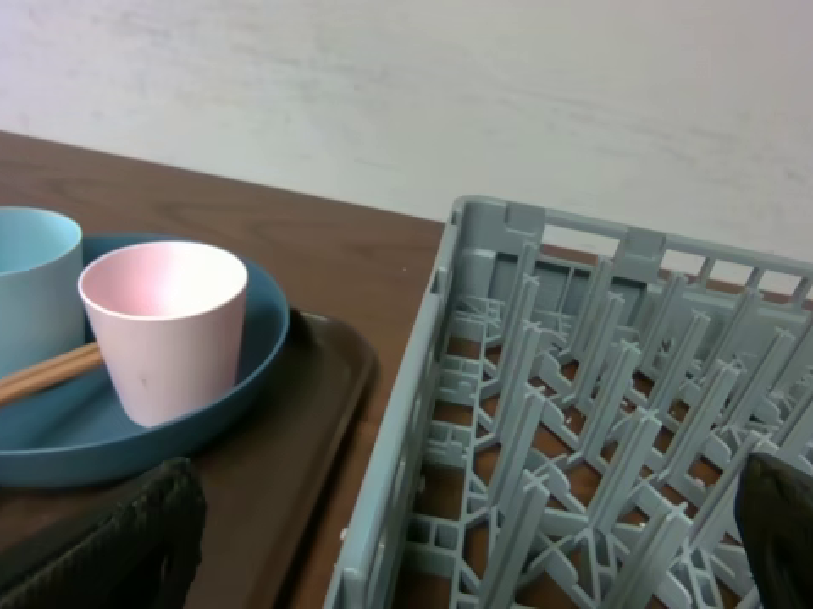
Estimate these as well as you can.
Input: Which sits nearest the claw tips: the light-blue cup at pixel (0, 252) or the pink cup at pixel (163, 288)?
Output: the pink cup
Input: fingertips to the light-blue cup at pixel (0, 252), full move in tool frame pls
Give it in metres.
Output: left: 0.253 metres; down: 0.029 metres; forward: 0.211 metres
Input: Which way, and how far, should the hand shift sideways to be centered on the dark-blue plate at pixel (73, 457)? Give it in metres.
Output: left: 0.164 metres
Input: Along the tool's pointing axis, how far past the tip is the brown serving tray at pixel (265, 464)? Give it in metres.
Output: 0.158 metres
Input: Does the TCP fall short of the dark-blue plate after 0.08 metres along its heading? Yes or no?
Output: yes
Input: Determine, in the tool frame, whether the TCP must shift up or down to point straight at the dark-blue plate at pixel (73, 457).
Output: down
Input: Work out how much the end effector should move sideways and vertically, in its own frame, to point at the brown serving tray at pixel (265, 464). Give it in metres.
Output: left: 0.104 metres; down: 0.129 metres
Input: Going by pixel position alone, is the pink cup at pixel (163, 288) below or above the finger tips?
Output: above
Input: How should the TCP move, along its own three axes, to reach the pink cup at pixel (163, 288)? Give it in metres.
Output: left: 0.166 metres; down: 0.049 metres; forward: 0.208 metres
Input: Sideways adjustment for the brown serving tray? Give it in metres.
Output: left: 0.104 metres
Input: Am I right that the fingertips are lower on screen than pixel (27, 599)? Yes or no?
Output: no
